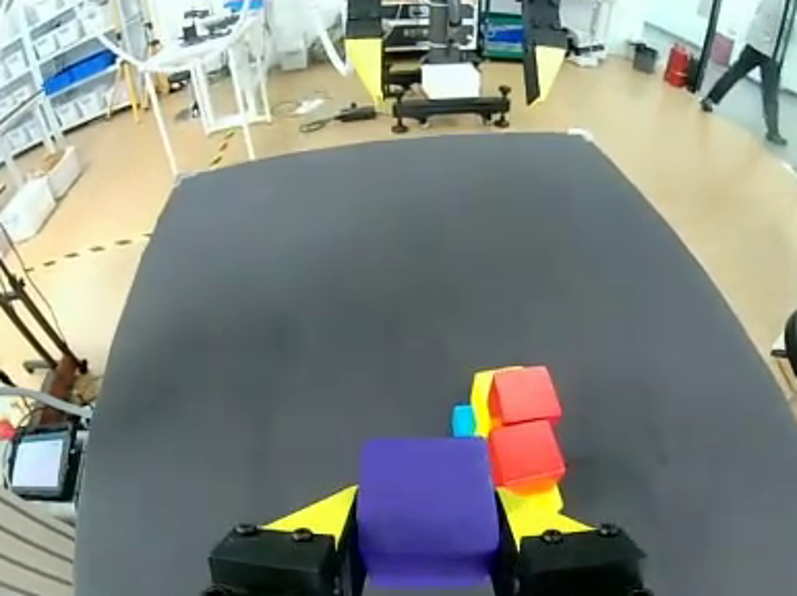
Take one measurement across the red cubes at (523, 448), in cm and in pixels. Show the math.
Real span ≈ 3.2 cm
Edges: (520, 425), (531, 491)
Span in the image = √((531 − 520)² + (491 − 425)²) = 67 px
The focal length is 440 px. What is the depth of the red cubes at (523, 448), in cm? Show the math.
Distance from the camera = focal length × real span ÷ span in the image = 440 × 3.2 ÷ 67 = 21.0 cm
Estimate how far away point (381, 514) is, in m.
0.084
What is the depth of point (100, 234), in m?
1.740
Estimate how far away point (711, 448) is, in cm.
32.0
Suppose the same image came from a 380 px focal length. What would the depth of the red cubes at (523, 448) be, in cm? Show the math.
Distance from the camera = focal length × real span ÷ span in the image = 380 × 3.2 ÷ 67 = 18.1 cm
